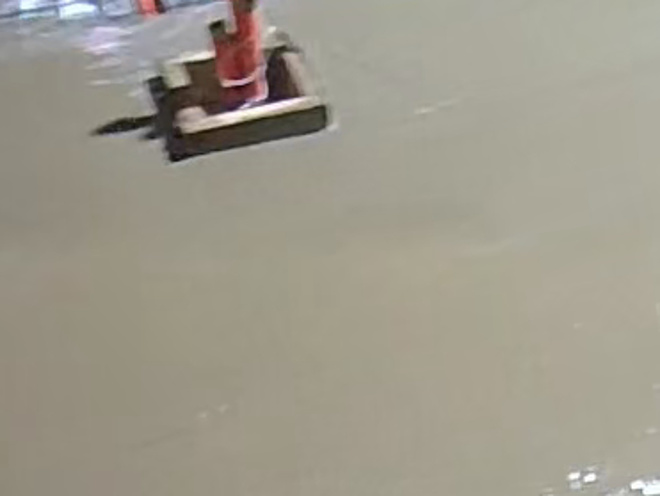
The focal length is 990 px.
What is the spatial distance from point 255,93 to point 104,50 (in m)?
0.234

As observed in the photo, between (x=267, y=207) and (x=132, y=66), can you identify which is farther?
(x=132, y=66)

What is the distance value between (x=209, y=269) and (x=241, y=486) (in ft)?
0.812

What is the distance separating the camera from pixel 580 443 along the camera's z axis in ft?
2.478

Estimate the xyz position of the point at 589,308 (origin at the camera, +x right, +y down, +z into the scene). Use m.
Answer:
(0.222, 0.052, 0.862)

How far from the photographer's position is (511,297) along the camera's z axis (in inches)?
35.16

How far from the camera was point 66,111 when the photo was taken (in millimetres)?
1043

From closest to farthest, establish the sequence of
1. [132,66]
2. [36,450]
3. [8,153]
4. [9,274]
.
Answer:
[36,450] < [9,274] < [8,153] < [132,66]

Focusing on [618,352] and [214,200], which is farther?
[214,200]

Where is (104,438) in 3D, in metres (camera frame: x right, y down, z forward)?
(-0.180, 0.152, 0.780)

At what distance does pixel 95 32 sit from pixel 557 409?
718mm

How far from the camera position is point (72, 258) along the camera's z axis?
0.902 m

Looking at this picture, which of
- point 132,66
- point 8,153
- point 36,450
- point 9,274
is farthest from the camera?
point 132,66

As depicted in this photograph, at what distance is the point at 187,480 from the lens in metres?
0.727

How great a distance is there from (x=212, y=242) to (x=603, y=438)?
0.392 metres

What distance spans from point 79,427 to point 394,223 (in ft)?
1.188

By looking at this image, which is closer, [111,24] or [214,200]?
[214,200]

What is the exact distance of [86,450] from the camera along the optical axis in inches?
30.36

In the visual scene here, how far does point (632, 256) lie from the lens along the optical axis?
90.5cm

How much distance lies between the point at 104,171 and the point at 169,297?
0.566 ft

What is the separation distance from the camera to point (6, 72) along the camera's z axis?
109.4 cm

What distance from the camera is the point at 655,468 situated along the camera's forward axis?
73.4cm

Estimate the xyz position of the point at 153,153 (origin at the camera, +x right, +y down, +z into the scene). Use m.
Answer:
(-0.180, -0.096, 1.002)
